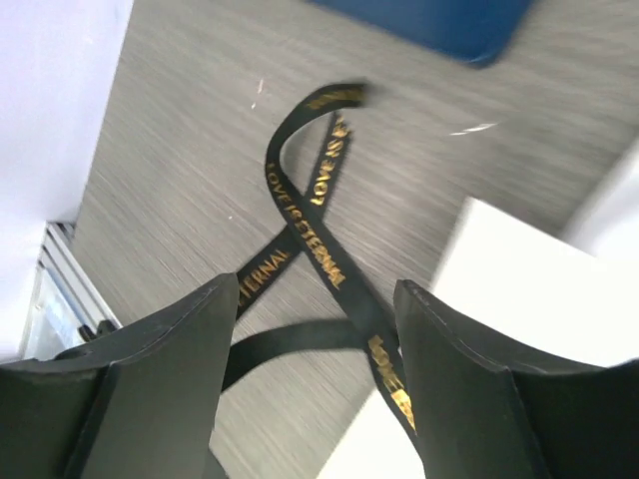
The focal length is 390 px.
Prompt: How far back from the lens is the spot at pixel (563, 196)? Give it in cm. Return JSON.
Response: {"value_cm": 21.3}

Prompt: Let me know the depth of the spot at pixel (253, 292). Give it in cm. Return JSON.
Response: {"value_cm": 34.6}

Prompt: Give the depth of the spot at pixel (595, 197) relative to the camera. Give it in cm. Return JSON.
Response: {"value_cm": 20.5}

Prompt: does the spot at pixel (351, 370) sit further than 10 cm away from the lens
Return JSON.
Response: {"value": true}

